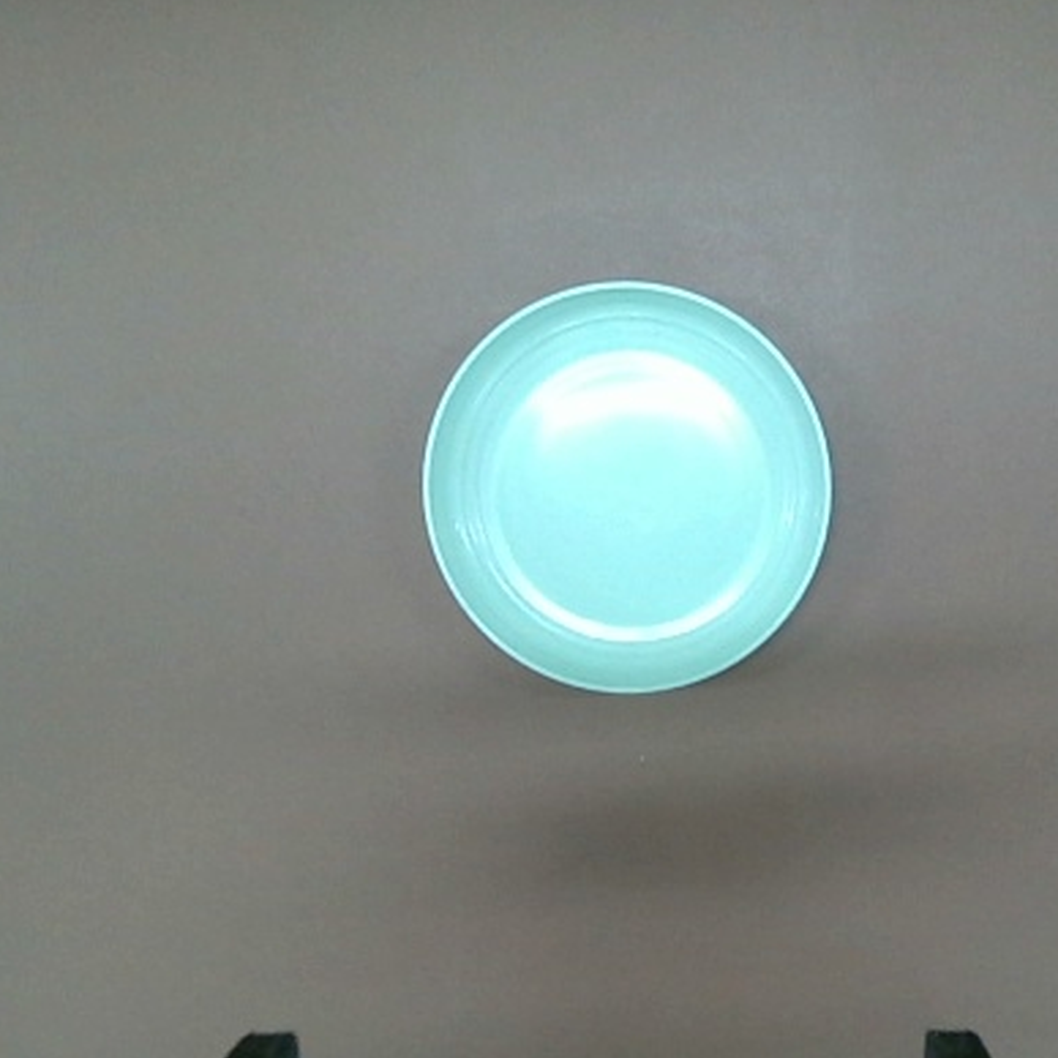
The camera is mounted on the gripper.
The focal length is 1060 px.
How wide should I open the fingers to get around the green plate at pixel <628, 467>?
A) 19.6 cm B) 11.0 cm
A
